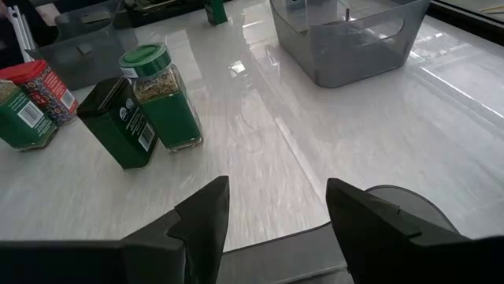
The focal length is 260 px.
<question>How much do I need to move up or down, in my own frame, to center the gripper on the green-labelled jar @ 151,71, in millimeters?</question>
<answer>Up: 36 mm.</answer>
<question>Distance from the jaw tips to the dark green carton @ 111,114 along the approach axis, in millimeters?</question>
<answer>133 mm.</answer>
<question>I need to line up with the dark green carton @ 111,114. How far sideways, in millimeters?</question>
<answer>Left: 144 mm.</answer>
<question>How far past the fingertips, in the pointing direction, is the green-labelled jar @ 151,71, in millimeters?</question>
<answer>138 mm.</answer>
